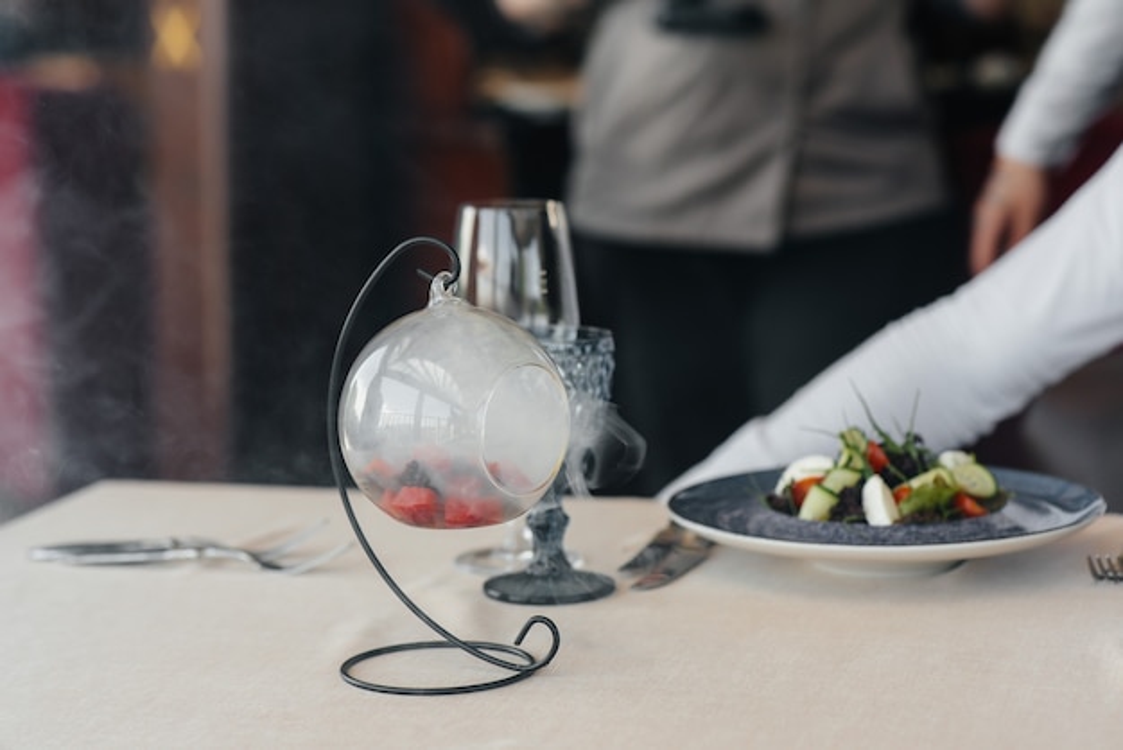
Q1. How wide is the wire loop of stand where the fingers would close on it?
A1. 0.098 meters

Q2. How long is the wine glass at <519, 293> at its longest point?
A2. 0.218 meters

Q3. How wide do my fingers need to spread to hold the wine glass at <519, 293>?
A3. 0.070 meters

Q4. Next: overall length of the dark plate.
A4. 0.241 meters

